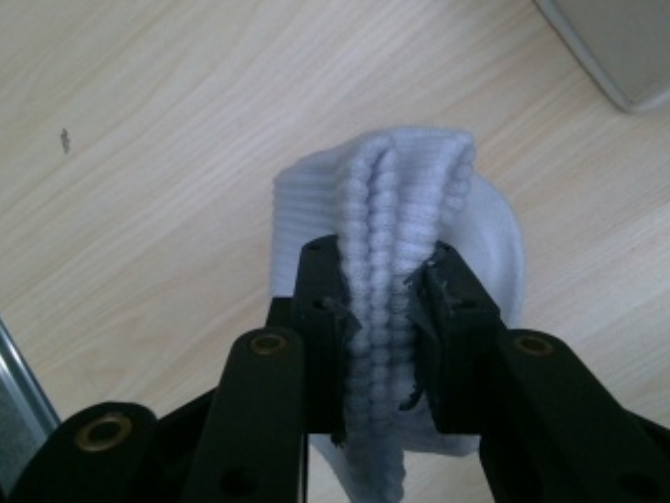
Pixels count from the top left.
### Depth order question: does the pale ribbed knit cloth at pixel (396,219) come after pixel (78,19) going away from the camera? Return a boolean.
false

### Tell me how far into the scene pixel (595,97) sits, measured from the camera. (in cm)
23.6 centimetres

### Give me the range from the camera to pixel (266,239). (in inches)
10.7 inches

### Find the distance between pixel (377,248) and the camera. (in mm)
97 millimetres

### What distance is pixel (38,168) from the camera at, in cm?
29.8 centimetres

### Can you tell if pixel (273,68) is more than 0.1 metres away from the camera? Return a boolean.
true

